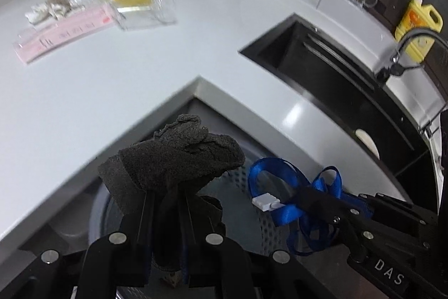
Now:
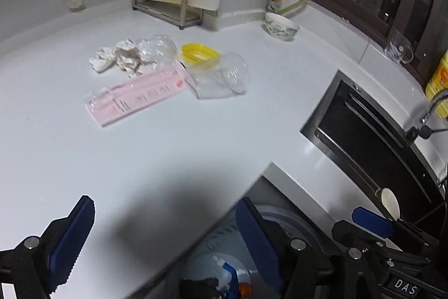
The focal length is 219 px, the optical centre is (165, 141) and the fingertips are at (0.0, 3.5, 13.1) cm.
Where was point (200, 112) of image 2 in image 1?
[124, 41]
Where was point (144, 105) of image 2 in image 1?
[67, 40]
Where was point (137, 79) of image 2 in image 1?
[64, 20]
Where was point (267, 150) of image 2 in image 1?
[194, 65]
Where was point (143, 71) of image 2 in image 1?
[72, 15]
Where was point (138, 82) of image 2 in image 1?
[64, 22]
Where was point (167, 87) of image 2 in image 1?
[92, 23]
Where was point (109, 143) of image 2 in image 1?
[29, 75]
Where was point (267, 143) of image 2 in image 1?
[194, 60]
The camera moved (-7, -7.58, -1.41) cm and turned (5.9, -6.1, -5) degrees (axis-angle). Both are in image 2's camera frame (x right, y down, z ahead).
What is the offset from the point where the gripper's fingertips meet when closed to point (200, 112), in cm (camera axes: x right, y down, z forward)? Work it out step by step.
Same point in image 1: (124, 41)
Lens distortion: too large to triangulate
Estimated depth ≈ 31.8 cm
Right of the camera = (x − centre x) × depth / focal length = (200 − 165) × 31.8 / 219 = 5.1 cm
Down from the camera = (y − centre y) × depth / focal length = (112 − 141) × 31.8 / 219 = -4.2 cm
From the fingertips = (right, down, depth) − fingertips = (5.1, -4.2, 31.8) − (0.0, 3.5, 13.1) = (5.1, -7.7, 18.7) cm
Between the fingers? no
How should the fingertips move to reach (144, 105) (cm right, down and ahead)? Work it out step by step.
Same point in image 1: (67, 40)
Lens distortion: too large to triangulate
Estimated depth ≈ 31.5 cm
Right of the camera = (x − centre x) × depth / focal length = (144 − 165) × 31.5 / 219 = -3.0 cm
Down from the camera = (y − centre y) × depth / focal length = (105 − 141) × 31.5 / 219 = -5.2 cm
From the fingertips = (right, down, depth) − fingertips = (-3.0, -5.2, 31.5) − (0.0, 3.5, 13.1) = (-3.0, -8.7, 18.4) cm
Between the fingers? no
